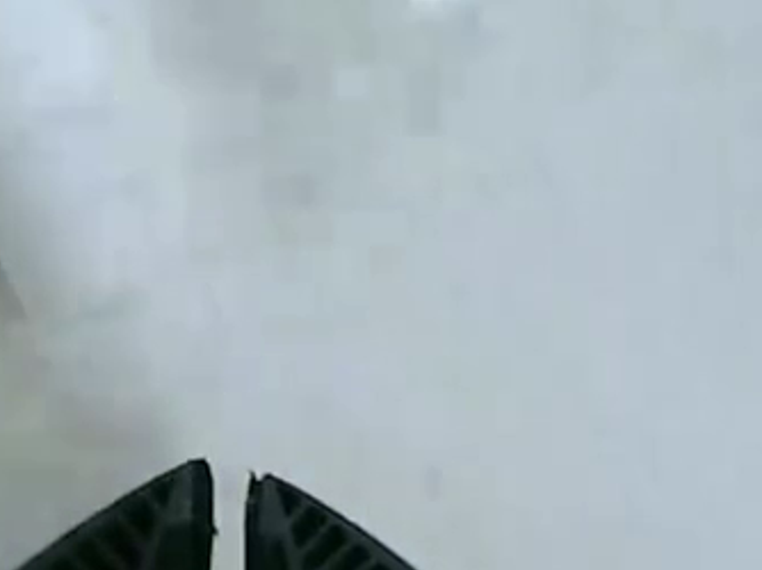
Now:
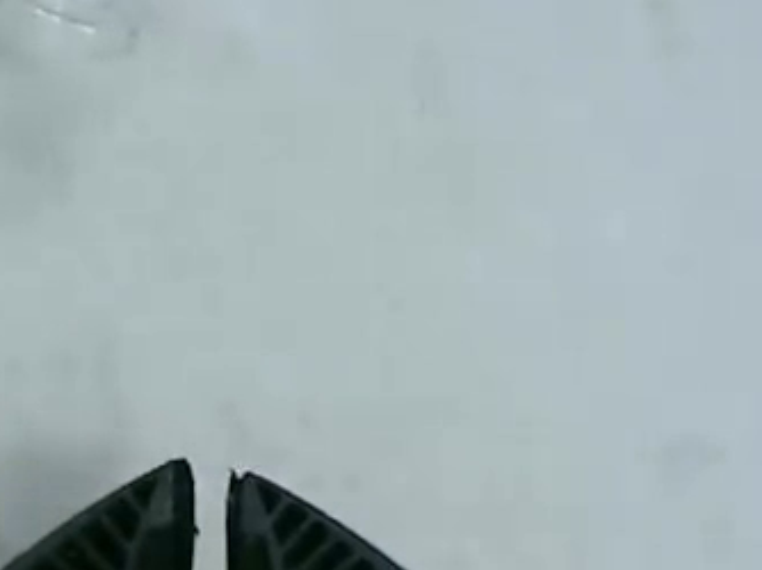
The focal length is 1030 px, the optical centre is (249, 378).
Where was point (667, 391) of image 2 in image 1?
out of view
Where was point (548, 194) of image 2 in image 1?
[746, 271]
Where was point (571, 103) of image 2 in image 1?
out of view
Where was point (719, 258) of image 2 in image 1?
out of view
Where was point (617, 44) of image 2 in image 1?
out of view
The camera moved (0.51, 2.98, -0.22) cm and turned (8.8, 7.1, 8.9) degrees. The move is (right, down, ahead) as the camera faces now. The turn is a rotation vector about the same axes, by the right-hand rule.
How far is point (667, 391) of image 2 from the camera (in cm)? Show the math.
Same point in image 1: out of view, so can't triangulate
Depth by eye ≈ 18.0 cm
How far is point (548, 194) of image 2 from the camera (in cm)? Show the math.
Same point in image 1: (746, 271)
Lens distortion: small
Corrected for the turn = (746, 271) rotated by (-8.8, -7.1, -8.9) degrees = (584, 369)
Disparity in y = 369 − 194 = 175 px
Pixels from centre = 369 − 378 = -9 px
Depth = (focal length × move down − pixels from centre × move ahead) ÷ disparity = (1030 × 2.98 − (-9) × (-0.22)) ÷ 175 = (3069.4 − 1.98) ÷ 175 = 3067.42 ÷ 175 = 17.5 cm
